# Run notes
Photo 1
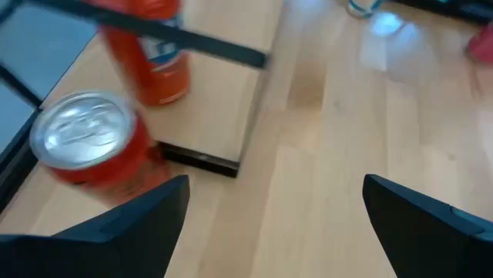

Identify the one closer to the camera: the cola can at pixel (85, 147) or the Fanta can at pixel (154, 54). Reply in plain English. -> Of the cola can at pixel (85, 147) and the Fanta can at pixel (154, 54), nearest the camera position is the cola can.
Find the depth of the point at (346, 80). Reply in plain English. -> The point at (346, 80) lies at roughly 35.9 centimetres from the camera.
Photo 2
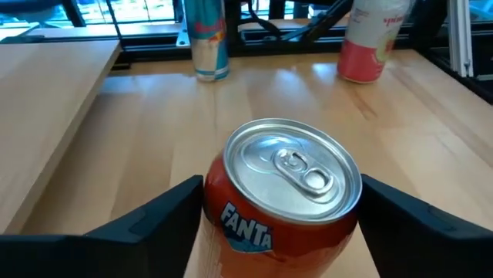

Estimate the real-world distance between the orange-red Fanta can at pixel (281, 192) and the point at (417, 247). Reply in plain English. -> The distance from the orange-red Fanta can at pixel (281, 192) to the point at (417, 247) is 4.0 centimetres.
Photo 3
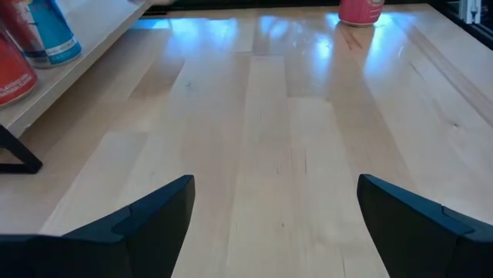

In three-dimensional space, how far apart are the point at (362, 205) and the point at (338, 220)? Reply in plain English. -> distance from the point at (362, 205) to the point at (338, 220) is roughly 8.5 centimetres
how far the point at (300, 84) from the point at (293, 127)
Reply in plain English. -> Measured point to point, the point at (300, 84) and the point at (293, 127) are 7.7 centimetres apart.
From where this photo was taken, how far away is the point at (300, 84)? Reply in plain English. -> The point at (300, 84) sits 29.7 centimetres from the camera.
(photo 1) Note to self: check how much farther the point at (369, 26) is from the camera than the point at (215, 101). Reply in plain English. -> The difference in camera distance, the point at (369, 26) minus the point at (215, 101), is 15.4 centimetres.
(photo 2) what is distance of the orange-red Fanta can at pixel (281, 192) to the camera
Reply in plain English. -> The orange-red Fanta can at pixel (281, 192) appears at a camera distance of 8.2 centimetres.
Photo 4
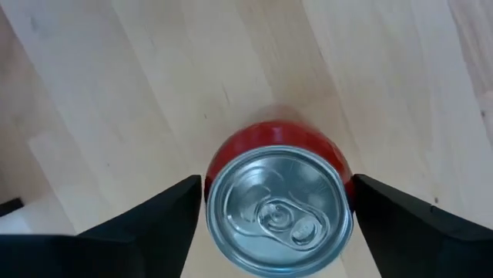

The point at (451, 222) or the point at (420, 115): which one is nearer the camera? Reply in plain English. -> Weighing the point at (451, 222) against the point at (420, 115) for camera distance, the nearer is the point at (451, 222).
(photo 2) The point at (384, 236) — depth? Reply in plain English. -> The range from the camera to the point at (384, 236) is 8.0 centimetres.
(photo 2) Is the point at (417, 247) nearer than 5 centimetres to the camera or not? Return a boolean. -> False
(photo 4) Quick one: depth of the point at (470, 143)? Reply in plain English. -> From the lens, the point at (470, 143) is about 19.4 centimetres away.
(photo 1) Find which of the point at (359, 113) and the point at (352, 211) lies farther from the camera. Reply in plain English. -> For the point at (359, 113) versus the point at (352, 211), the deeper object is the point at (359, 113).
